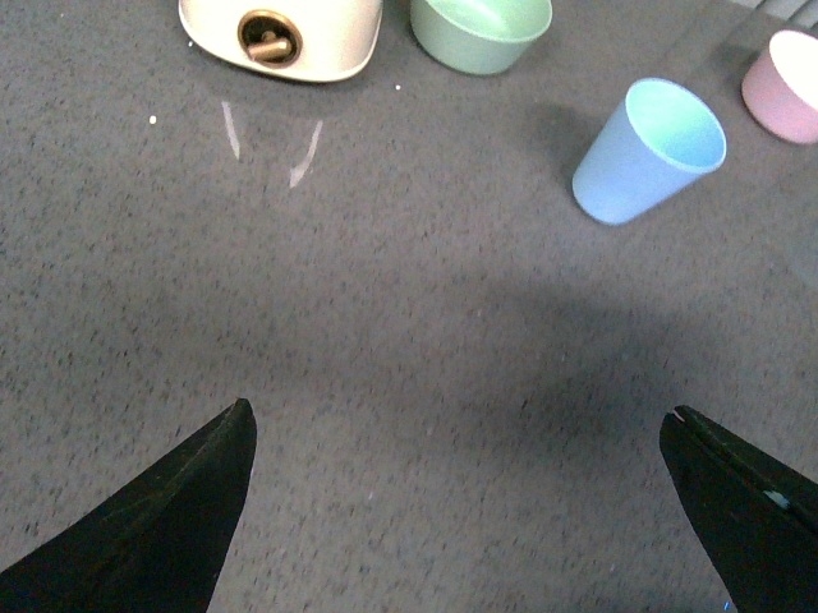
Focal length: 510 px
L/R offset to the blue cup from the tips?

18.7 centimetres right

Camera-to-blue cup range?

36.7 centimetres

